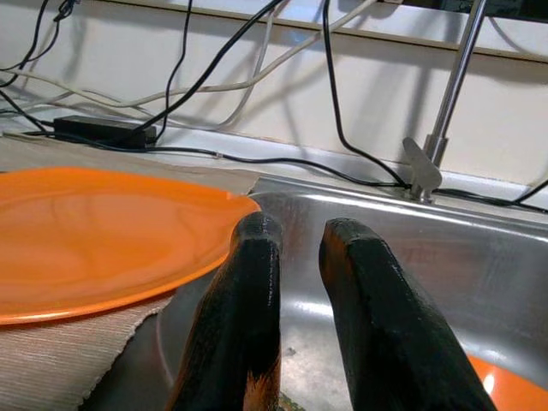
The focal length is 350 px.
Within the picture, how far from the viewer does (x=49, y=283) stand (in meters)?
0.172

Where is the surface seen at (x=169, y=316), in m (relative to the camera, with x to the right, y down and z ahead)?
(-0.057, 0.062, 0.183)

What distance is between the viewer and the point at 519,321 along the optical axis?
0.437 m

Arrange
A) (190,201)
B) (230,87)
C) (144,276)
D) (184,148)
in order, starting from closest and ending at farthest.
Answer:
(144,276), (190,201), (230,87), (184,148)

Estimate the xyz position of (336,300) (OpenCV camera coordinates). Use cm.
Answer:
(1.5, 2.5, 8.5)

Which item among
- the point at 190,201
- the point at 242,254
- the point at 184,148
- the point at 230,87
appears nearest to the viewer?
the point at 242,254

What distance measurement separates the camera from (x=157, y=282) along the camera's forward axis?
7.06 inches

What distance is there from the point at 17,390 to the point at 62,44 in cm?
57.3

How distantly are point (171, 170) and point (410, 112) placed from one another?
348mm

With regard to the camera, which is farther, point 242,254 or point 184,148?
point 184,148

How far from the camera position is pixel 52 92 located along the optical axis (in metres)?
0.548

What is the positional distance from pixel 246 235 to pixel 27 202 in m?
0.266

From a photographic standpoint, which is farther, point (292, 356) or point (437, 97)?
point (437, 97)

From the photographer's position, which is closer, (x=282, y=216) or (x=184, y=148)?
(x=282, y=216)

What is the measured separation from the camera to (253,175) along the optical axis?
0.423 m

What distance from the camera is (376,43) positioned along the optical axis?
0.474 meters

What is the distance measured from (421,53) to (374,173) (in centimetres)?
17.7

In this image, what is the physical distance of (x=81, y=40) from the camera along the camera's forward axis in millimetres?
529

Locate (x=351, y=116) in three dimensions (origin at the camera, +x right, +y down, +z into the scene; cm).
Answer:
(11.6, -12.6, 51.2)

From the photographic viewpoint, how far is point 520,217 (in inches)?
18.68

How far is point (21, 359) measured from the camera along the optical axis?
131 millimetres

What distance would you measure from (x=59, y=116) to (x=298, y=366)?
51.6 centimetres

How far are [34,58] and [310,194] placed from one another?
19.87 inches
